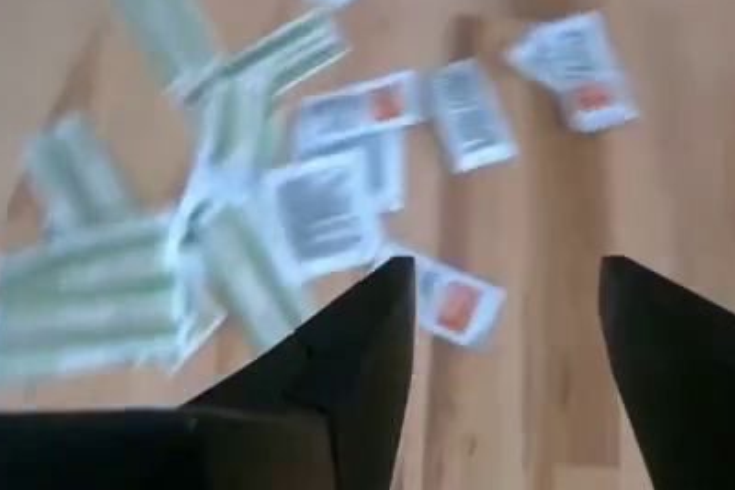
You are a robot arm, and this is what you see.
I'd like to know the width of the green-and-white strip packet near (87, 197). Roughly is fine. Around 4cm.
